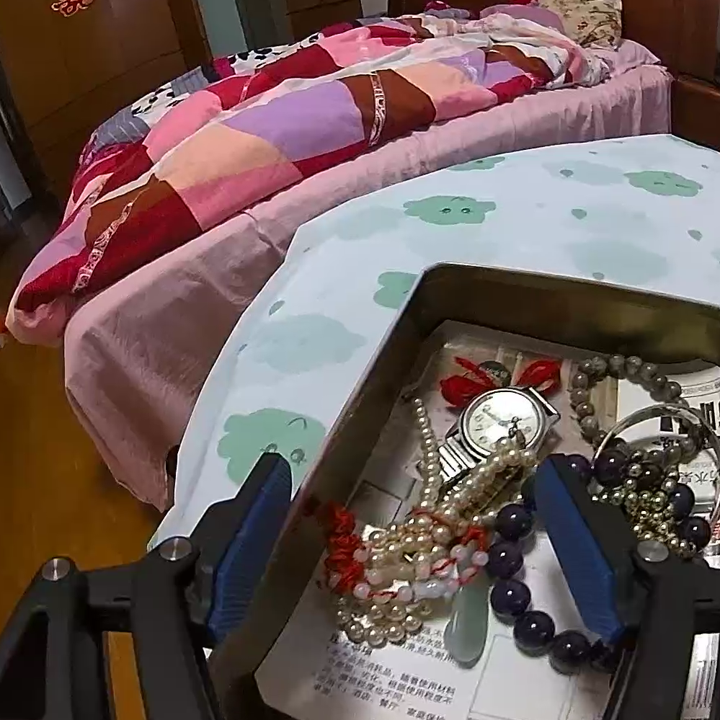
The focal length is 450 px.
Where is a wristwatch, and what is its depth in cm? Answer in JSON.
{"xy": [488, 419], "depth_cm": 17.6}
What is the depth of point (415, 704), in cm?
10.5
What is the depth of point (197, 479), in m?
0.185
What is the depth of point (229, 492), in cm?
17.3
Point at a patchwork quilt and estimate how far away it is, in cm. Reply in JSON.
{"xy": [240, 129], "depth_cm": 71.6}
